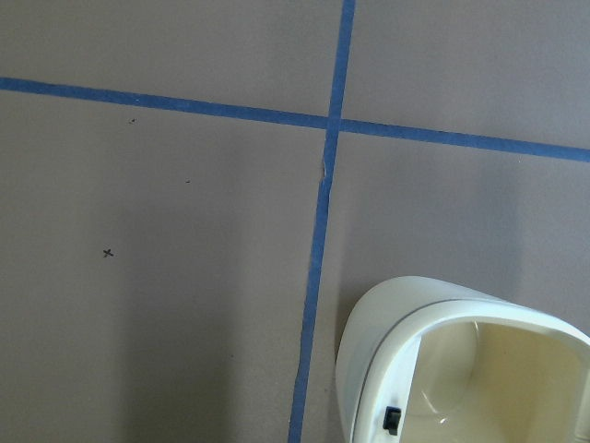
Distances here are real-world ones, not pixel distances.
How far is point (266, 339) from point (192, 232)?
105 millimetres

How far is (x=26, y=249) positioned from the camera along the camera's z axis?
337 mm

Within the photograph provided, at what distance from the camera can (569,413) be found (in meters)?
0.251

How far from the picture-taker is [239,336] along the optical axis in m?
0.342

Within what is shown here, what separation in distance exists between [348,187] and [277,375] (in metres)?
0.161

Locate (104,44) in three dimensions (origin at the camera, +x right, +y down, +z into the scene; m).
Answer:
(-0.151, -0.138, 0.336)

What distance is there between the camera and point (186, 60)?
337 millimetres

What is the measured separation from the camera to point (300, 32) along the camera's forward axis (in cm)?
34.0

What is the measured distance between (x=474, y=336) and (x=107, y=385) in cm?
29.5

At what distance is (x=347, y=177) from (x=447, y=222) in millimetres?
89

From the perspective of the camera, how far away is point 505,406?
30.9 centimetres

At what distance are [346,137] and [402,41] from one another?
8.9cm

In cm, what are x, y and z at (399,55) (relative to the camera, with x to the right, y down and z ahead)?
(8.3, -13.1, 34.1)

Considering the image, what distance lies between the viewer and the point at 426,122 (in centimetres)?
34.3

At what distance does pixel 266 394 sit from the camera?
344 millimetres

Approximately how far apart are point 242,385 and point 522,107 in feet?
1.044

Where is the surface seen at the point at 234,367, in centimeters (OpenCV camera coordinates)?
(-5.0, 11.9, 34.3)

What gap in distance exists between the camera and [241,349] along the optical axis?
343 millimetres
